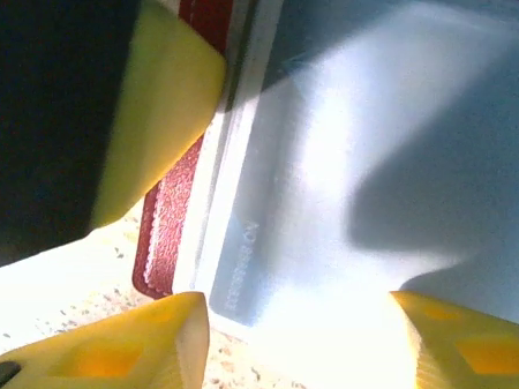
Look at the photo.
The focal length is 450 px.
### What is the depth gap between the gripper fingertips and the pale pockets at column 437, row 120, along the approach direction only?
Roughly 0.9 cm.

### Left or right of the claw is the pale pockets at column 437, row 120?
Easy: right.

